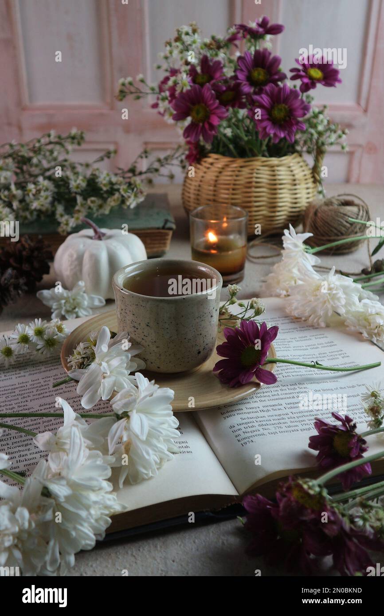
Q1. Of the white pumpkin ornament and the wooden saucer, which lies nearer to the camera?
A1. the wooden saucer

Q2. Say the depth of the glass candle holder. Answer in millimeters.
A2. 784 mm

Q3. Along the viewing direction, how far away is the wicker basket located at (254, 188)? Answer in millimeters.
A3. 848 mm

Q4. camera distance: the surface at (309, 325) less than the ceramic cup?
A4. no

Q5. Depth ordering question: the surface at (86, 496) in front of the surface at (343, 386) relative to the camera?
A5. yes

